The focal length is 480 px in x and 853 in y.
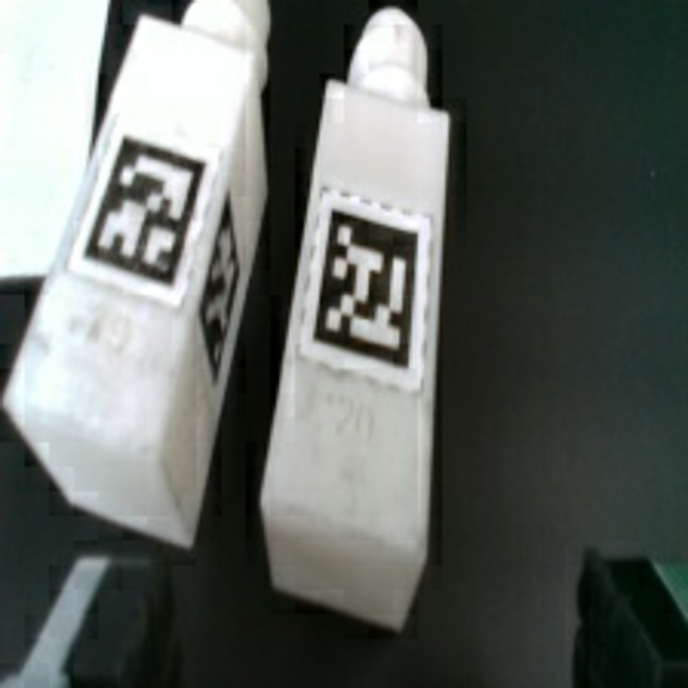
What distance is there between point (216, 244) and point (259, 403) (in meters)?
0.03

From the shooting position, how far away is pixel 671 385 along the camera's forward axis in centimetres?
13.4

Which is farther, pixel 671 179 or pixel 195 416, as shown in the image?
pixel 671 179

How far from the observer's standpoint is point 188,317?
98 millimetres

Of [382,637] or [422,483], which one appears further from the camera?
[382,637]

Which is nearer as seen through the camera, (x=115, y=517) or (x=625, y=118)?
(x=115, y=517)

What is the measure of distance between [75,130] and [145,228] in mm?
65

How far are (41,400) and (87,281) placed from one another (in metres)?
0.02

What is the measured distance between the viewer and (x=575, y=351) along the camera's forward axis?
0.446 feet

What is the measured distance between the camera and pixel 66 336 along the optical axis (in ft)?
0.31

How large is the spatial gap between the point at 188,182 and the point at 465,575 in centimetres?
8.2

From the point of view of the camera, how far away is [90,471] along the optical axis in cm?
9.9

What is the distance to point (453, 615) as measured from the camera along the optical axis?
0.11 metres

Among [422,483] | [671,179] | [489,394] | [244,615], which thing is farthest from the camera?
[671,179]

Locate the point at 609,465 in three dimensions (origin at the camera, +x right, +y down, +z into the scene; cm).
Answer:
(6.7, 1.8, 12.6)

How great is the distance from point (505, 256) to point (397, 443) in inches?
2.75

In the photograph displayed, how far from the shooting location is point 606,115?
0.17 metres

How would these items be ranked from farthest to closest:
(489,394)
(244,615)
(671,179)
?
(671,179) > (489,394) > (244,615)

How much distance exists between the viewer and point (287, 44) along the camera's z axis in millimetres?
167

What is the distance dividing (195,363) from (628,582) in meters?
0.08

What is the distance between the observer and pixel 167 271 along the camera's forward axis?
101 mm

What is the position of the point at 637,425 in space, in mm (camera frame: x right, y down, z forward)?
(77, 13, 130)

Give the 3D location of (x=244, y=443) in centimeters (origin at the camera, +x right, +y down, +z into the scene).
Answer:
(-2.6, 1.5, 12.3)
